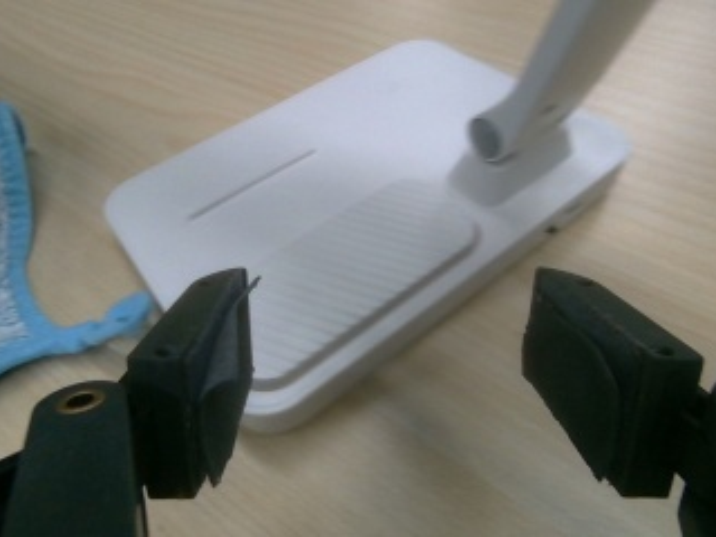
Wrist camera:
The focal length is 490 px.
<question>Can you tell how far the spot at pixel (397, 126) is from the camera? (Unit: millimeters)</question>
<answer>198 mm</answer>
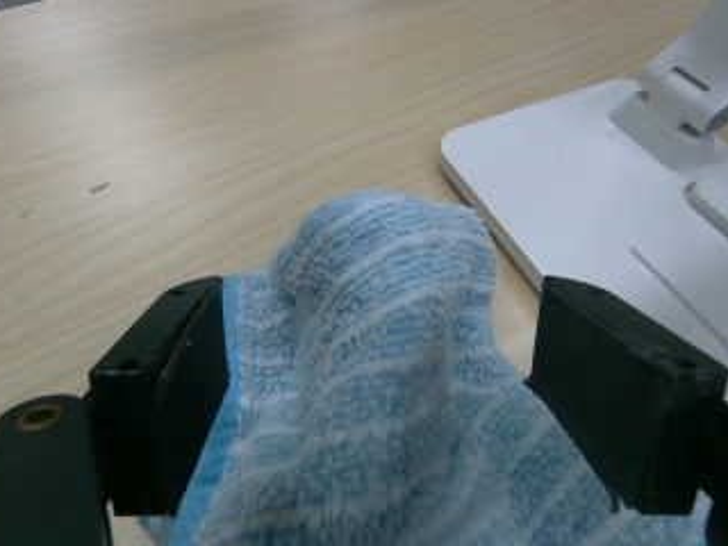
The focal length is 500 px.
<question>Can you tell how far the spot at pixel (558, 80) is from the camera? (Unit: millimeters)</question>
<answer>291 mm</answer>
